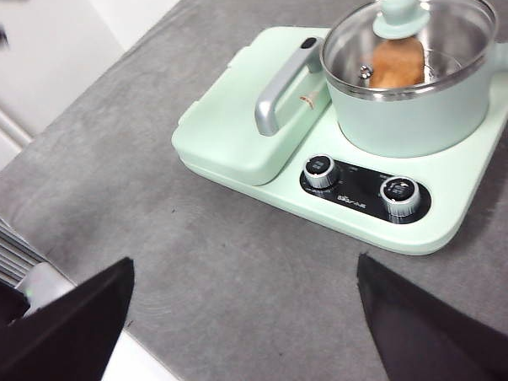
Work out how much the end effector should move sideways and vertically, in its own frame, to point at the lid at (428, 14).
right 16.4 cm / up 8.4 cm
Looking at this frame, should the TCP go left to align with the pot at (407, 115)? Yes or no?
no
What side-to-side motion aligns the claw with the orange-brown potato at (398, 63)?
right 14.3 cm
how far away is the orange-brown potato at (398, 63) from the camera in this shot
35.9 cm
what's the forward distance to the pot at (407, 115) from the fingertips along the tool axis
23.6 cm
